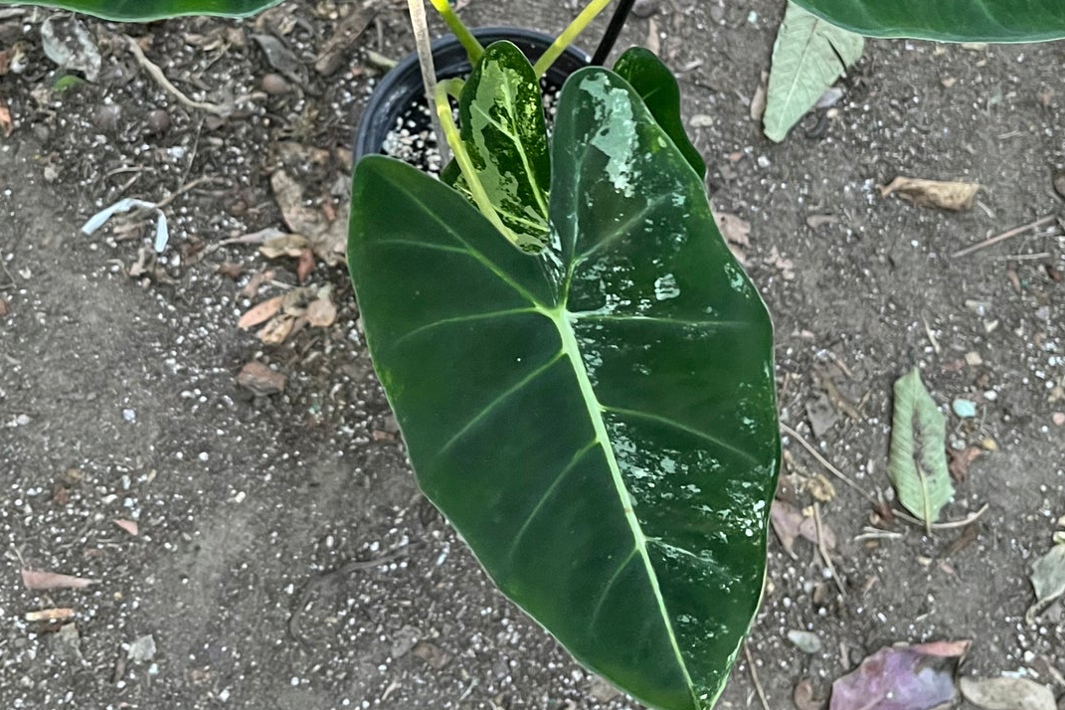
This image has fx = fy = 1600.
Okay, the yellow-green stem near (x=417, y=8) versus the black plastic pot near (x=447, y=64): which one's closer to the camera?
Of the yellow-green stem near (x=417, y=8) and the black plastic pot near (x=447, y=64), the lower depth value goes to the yellow-green stem.

